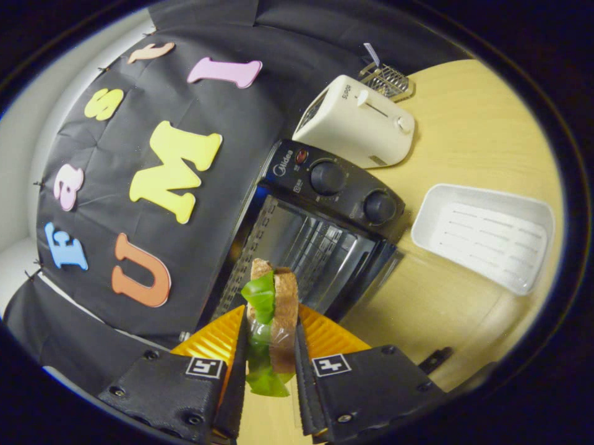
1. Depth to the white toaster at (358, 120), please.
24 cm
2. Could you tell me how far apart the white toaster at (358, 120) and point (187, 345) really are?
33 cm
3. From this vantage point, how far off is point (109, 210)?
52 cm
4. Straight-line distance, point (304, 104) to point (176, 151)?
49 cm
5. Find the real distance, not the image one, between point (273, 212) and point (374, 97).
26 cm
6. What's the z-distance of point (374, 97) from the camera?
23 cm
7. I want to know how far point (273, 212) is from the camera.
21 cm
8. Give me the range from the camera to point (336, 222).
22 cm
